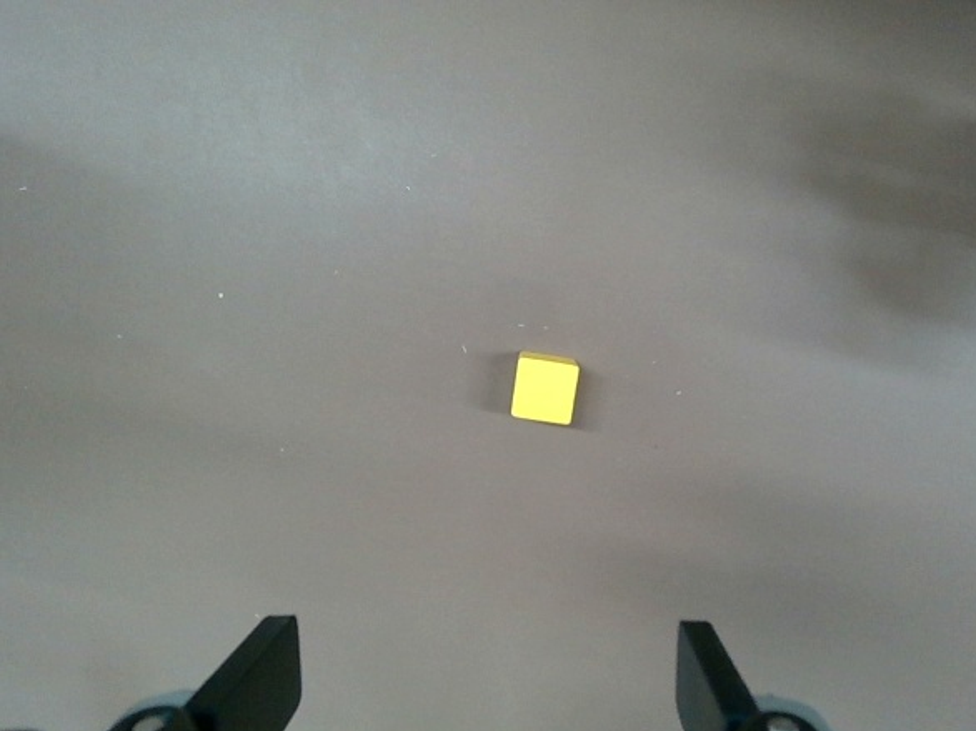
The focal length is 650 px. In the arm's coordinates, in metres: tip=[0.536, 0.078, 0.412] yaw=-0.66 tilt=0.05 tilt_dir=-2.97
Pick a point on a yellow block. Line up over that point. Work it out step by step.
Yellow block: pixel (545, 378)
Going straight down, the gripper lands at: (534, 406)
Error right in the image ≈ 0.009 m
Error up in the image ≈ 0.023 m
Image right, in the arm's axes = (cos(yaw), sin(yaw)) = (cos(-0.66), sin(-0.66)) = (0.790, -0.613)
Image up, in the arm's axes = (-sin(yaw), cos(yaw)) = (0.613, 0.790)
Move = error right × image right + error up × image up = 0.009 × (0.790, -0.613) + 0.023 × (0.613, 0.790) = (0.021, 0.013) m
New position = tip + move = (0.536, 0.078) + (0.021, 0.013) = (0.557, 0.091) m
Length of the move = √(0.021² + 0.013²) = 0.025 m
Lined up before moving (within 0.02 m)? 0.025 ≥ 0.02, so no
